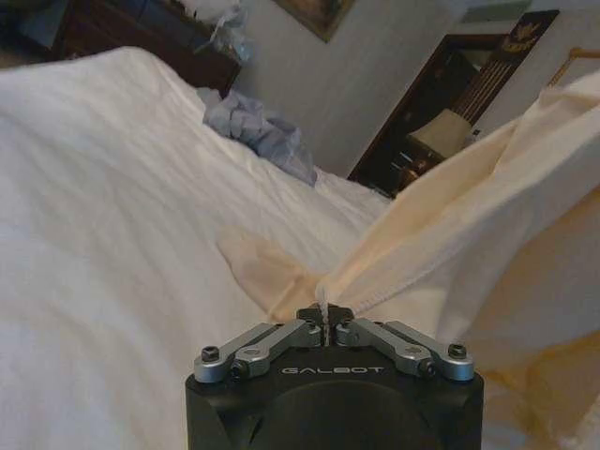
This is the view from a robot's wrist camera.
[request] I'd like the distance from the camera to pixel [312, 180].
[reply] I'd say 119.5 centimeters.
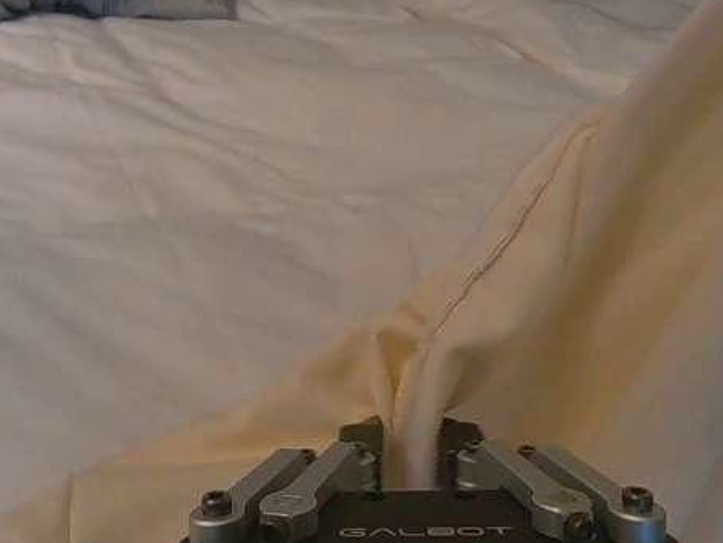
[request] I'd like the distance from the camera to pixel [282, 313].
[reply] I'd say 36.6 centimeters.
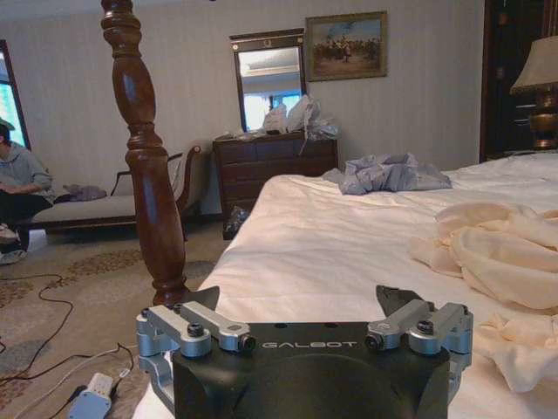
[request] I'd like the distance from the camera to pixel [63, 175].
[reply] I'd say 379.7 centimeters.
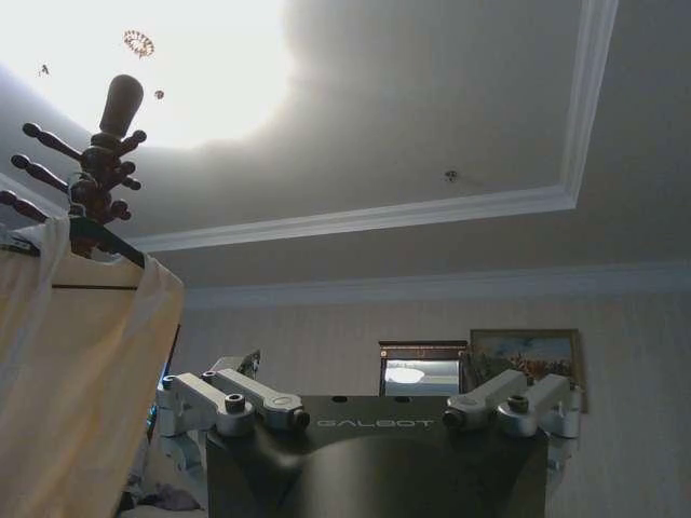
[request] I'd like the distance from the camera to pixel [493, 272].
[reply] I'd say 361.7 centimeters.
